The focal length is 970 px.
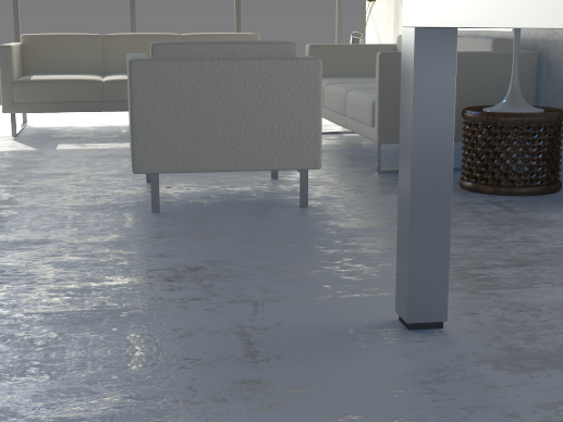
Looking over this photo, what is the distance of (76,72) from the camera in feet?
22.7

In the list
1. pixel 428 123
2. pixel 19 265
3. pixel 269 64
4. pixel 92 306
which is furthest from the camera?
pixel 269 64

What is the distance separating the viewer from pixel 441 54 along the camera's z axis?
2.20 meters

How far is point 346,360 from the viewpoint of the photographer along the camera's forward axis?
212 centimetres

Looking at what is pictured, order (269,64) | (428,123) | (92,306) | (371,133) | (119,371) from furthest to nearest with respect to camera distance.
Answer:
(371,133) → (269,64) → (92,306) → (428,123) → (119,371)

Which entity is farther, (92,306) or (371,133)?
(371,133)

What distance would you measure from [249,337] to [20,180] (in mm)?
2633

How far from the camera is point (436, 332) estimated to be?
2.31 m

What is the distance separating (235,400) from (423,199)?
0.69 metres

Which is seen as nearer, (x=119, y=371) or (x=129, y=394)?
(x=129, y=394)

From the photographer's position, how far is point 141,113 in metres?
3.70

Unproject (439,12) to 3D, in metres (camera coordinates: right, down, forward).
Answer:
(0.33, -0.41, 2.01)

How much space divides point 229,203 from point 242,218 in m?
0.30

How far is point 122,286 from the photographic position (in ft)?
8.93

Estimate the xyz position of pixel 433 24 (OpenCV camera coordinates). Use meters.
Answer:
(0.32, -0.39, 2.04)

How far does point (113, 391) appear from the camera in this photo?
1943mm

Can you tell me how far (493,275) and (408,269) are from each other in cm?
63

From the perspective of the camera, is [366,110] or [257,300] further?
[366,110]

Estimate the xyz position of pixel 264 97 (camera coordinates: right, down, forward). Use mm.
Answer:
(-68, -442, 3765)

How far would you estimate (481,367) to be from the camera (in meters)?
2.07

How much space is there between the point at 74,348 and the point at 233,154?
1698 millimetres

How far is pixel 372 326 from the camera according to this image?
235 cm

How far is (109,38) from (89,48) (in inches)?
6.1
